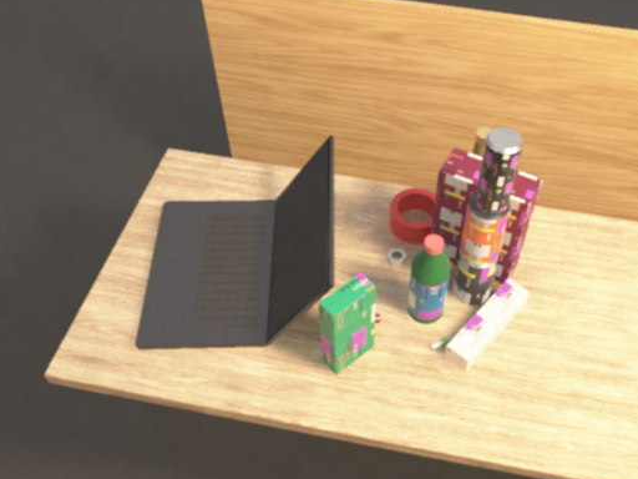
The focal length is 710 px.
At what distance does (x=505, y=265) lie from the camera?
1.24m

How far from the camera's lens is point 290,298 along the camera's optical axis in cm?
119.2

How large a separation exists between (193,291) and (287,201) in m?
0.24

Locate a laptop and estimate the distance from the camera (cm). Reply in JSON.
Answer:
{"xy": [241, 265], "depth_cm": 132.9}

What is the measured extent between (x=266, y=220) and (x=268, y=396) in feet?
1.22

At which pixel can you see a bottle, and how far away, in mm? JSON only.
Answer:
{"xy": [429, 282], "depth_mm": 1145}

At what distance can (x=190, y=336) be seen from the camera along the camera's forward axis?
1237 mm

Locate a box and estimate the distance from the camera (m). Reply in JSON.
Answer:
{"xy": [348, 323], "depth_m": 1.095}

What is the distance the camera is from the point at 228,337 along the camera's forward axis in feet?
4.04

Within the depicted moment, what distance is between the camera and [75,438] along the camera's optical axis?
1800 millimetres

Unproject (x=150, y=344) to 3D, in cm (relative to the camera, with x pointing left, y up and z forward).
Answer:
(28.6, -17.9, 122.9)

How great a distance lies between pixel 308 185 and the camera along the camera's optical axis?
4.274 feet

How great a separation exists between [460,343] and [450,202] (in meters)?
0.24

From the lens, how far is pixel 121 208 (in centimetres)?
228.3

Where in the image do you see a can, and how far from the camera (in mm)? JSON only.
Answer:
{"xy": [499, 170], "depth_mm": 1002}

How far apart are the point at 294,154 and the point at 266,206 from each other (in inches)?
21.28

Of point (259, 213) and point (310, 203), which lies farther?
point (259, 213)

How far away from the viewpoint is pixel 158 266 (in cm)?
133.6

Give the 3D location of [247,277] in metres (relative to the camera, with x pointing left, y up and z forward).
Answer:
(0.130, -0.070, 1.309)
